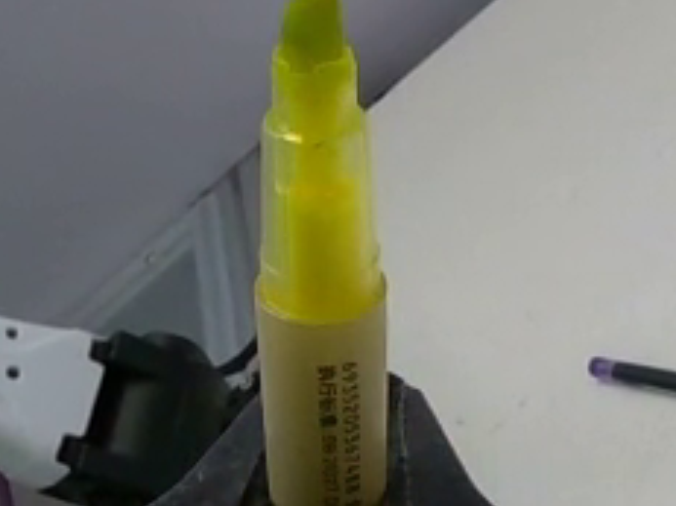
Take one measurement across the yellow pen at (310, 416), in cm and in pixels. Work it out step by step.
Real span ≈ 1.1 cm
Edge pixels: (265, 417), (385, 416)
Apparent span = √((385 - 265)² + (417 - 416)²) = 120 px
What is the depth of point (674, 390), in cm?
48.8
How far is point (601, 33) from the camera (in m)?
0.630
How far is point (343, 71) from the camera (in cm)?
8.8
